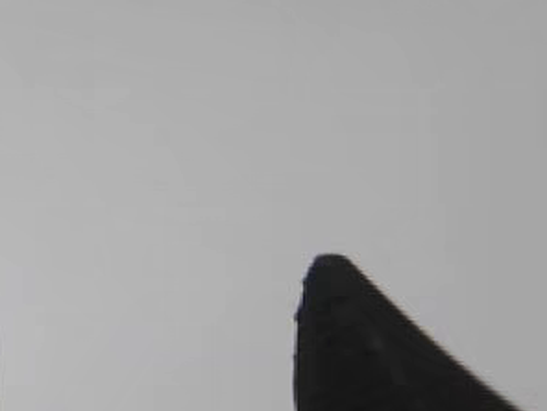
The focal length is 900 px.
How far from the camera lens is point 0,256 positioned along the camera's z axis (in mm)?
370

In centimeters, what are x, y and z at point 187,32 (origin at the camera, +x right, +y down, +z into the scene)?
(-4.3, -8.8, 45.6)

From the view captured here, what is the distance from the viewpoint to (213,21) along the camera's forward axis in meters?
0.463

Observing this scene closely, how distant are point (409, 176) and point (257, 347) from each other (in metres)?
0.112

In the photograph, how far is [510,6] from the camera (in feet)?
1.615

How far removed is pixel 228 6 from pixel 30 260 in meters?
0.179

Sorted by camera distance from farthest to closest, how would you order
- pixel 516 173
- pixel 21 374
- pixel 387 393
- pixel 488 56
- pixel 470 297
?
1. pixel 488 56
2. pixel 516 173
3. pixel 470 297
4. pixel 21 374
5. pixel 387 393

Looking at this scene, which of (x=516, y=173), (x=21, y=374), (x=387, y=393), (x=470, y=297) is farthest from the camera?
(x=516, y=173)

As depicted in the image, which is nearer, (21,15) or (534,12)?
(21,15)

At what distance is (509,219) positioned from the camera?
413mm

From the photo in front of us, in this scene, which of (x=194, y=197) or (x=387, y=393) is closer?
(x=387, y=393)

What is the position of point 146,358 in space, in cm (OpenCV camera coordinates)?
(-4.9, 5.9, 35.4)

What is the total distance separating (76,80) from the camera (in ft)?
1.410

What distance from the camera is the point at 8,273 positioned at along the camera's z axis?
1.202ft

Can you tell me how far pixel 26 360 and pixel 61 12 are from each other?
19.3 cm

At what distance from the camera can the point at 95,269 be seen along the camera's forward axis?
1.222ft

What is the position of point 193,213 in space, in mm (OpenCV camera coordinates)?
(-35, 4, 394)

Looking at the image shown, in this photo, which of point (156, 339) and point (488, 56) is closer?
point (156, 339)

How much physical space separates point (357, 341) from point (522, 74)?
0.390 m

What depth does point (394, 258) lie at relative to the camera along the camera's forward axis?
39.4 cm

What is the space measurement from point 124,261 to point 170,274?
0.020m

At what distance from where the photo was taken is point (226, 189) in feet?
1.324

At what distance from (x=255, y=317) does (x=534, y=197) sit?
0.462ft
